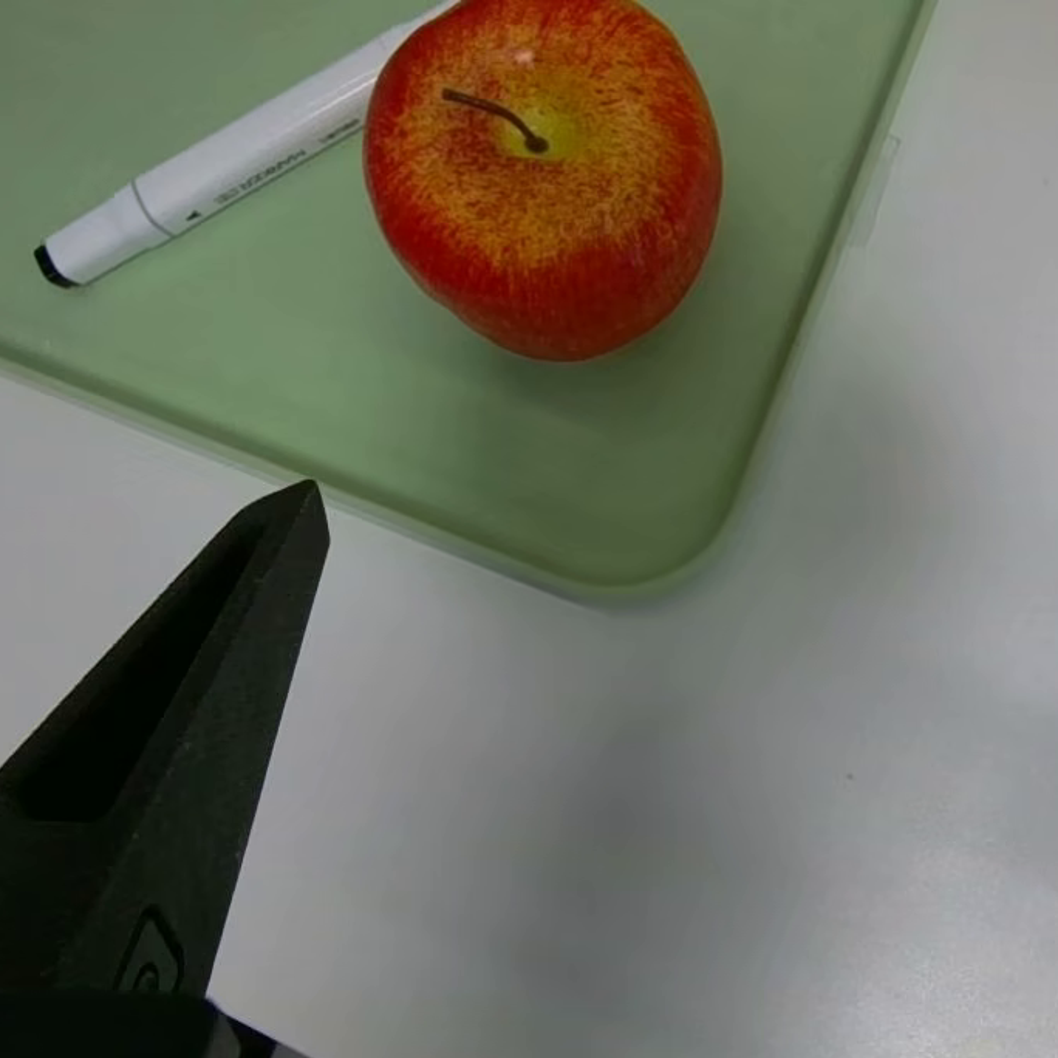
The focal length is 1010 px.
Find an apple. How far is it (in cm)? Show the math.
Pixel: (543, 136)
Edge pixels: (367, 180), (720, 180)
Apparent size = 720 - 367 = 353 px
Real size ≈ 7.4 cm
Depth = focal length · real size / apparent size = 1010 · 7.4 / 353 = 21.2 cm
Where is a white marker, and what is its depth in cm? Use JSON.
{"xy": [303, 121], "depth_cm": 27.3}
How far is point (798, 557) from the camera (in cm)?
25.5
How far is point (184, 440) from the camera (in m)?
0.281
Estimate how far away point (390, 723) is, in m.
0.270
